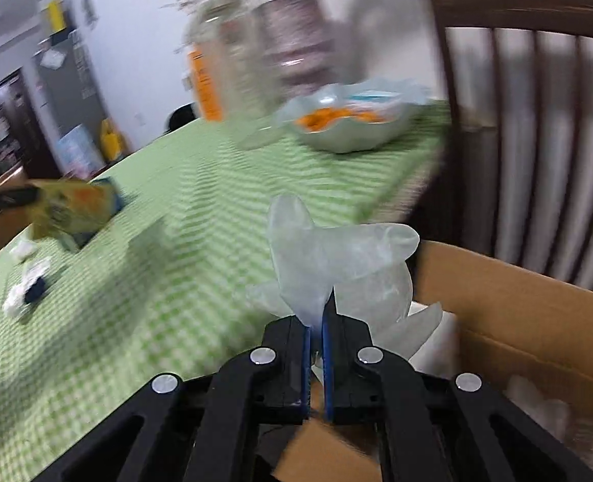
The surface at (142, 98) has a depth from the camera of 1560 millimetres.
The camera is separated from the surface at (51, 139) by 3248 millimetres.
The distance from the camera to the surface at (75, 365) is 220 millimetres.
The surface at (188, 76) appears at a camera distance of 797 millimetres.
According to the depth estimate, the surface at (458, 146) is 365 millimetres from the camera.
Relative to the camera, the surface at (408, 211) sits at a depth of 339 millimetres.
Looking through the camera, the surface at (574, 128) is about 243 millimetres away.
